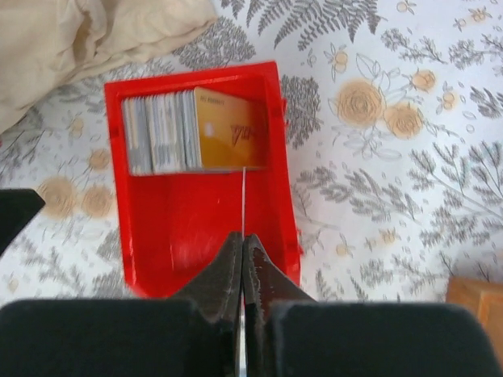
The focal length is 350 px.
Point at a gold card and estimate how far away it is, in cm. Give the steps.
Position in the image: (231, 116)
Edge pixels: (229, 95), (234, 169)
Apparent span = sqrt((234 - 229)^2 + (169 - 95)^2) = 74 px
Physical span ≈ 5.3 cm
Distance = focal length * physical span / apparent span = 350 * 5.3 / 74 = 25.1 cm
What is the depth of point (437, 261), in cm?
30.2
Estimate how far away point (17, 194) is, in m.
0.175
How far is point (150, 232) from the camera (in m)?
0.271
